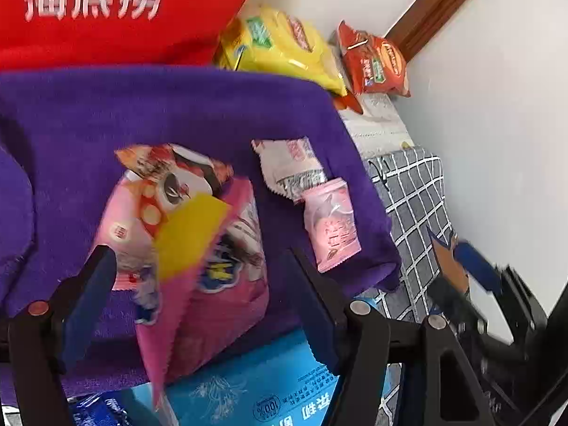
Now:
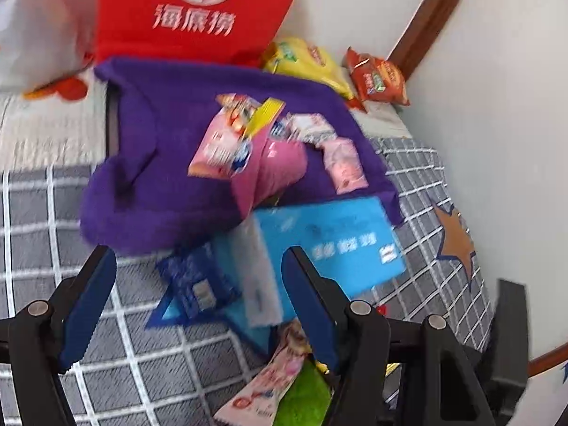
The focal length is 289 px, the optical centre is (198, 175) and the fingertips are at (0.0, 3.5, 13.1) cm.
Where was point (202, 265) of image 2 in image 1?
[110, 424]
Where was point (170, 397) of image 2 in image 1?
out of view
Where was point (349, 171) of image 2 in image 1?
[338, 236]
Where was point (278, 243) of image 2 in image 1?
out of view
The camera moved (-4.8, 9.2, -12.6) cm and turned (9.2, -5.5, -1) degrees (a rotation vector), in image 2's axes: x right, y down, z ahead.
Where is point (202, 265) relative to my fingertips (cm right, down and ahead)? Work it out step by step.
In image 1: (110, 424)
Lens distortion: too large to triangulate
Depth by eye ≈ 21.8 cm
Right of the camera ≈ 0.3 cm
Down from the camera ≈ 7.0 cm
From the fingertips = (right, down, depth) − fingertips = (0.3, 7.0, 21.8) − (0.0, 3.5, 13.1) = (0.3, 3.5, 8.7) cm
Would closing now pinch that exact spot? no
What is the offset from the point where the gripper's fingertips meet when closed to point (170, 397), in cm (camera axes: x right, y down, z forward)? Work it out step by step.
In image 1: out of view, so can't triangulate
Depth by eye ≈ 16.6 cm
Right of the camera ≈ -2.1 cm
Down from the camera ≈ 16.4 cm
From the fingertips = (right, down, depth) − fingertips = (-2.1, 16.4, 16.6) − (0.0, 3.5, 13.1) = (-2.1, 12.9, 3.5) cm
Would closing now pinch that exact spot? no
